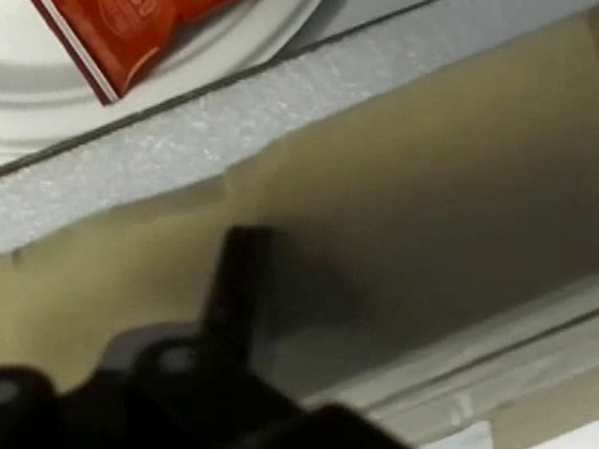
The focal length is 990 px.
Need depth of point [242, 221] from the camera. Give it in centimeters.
15.5
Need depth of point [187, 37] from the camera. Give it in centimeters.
30.8
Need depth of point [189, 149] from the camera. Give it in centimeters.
26.2
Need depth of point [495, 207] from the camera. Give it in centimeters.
15.1
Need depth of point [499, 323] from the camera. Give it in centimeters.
15.4
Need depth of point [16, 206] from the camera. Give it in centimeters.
26.5
